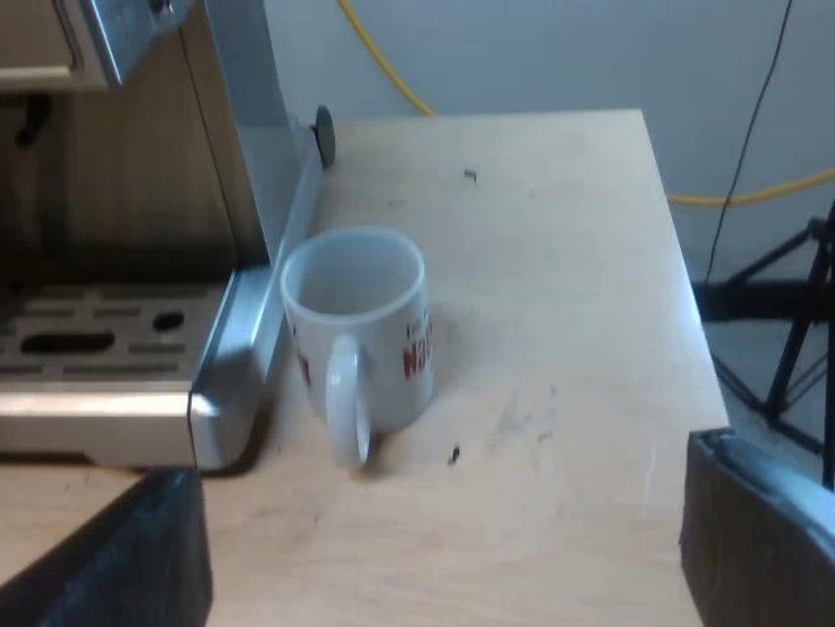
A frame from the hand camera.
Prompt: What would the white mug at (355, 297) measure tip to tip? A rough figure will do. Answer in a sentence.
Response: The object referred to as the white mug at (355, 297) is roughly 12cm long.

Prompt: From this photo, how wide is the white mug at (355, 297)? A rough figure will do. Answer in a sentence.
Response: Width-wise, the white mug at (355, 297) comes in at 8cm.

Prompt: How much distance separates the camera from the espresso machine at (161, 175)? A rough figure will do. Answer in a sentence.
Response: The espresso machine at (161, 175) has a depth from the camera of 48cm.

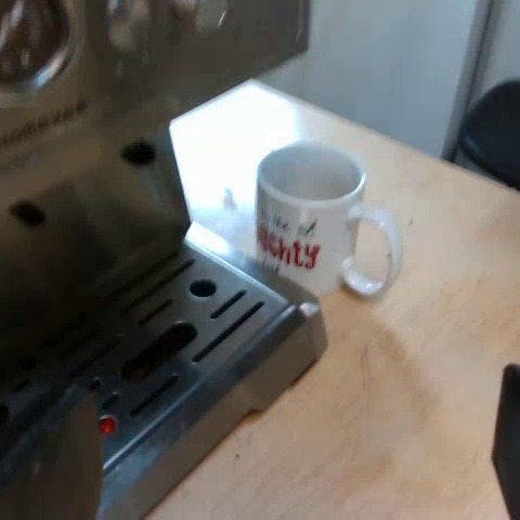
Prompt: How much distance separates the camera from the drip tray at (197, 340)? A rough figure will do. Answer in a sentence.
Response: The drip tray at (197, 340) has a depth from the camera of 40cm.

